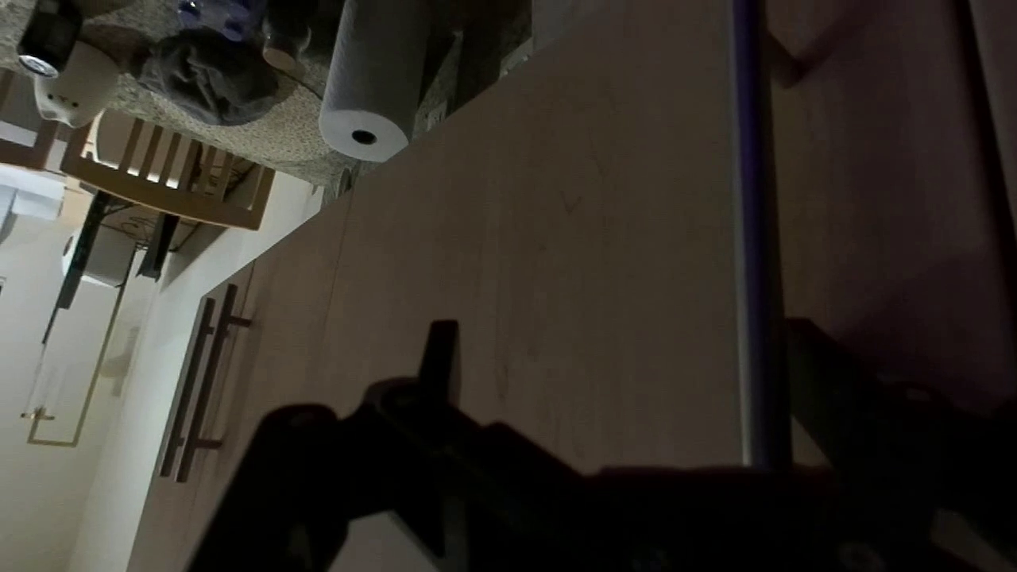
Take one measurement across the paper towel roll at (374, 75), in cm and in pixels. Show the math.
Actual span: about 14.9 cm
Endpoints: (330, 67), (419, 85)
Span in pixels = sqrt((419 - 330)^2 + (85 - 67)^2) = 91 px
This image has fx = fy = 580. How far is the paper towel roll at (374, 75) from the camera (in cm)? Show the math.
Distance = focal length * actual span / span in pixels = 580 * 14.9 / 91 = 95.0 cm
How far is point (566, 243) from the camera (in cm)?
25.6
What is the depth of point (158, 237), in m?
2.744
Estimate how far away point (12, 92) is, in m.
1.406
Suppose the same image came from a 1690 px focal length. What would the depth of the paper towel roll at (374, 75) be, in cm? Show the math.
Distance = focal length * actual span / span in pixels = 1690 * 14.9 / 91 = 276.7 cm
